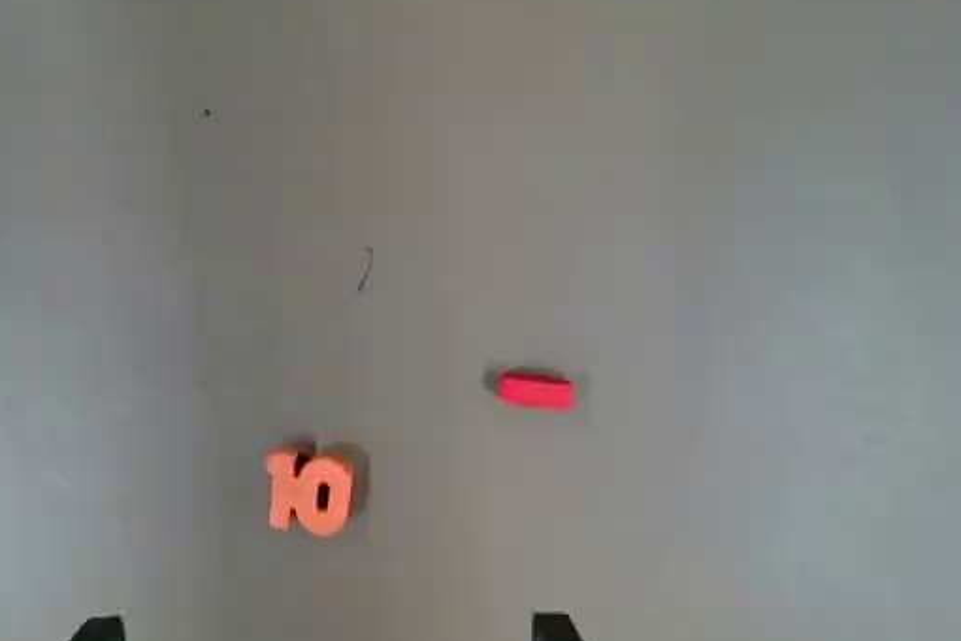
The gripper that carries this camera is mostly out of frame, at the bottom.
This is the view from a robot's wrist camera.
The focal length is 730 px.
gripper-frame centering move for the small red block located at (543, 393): Right: 8.2 cm, then up: 2.4 cm.
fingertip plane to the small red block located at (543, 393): 17.2 cm.
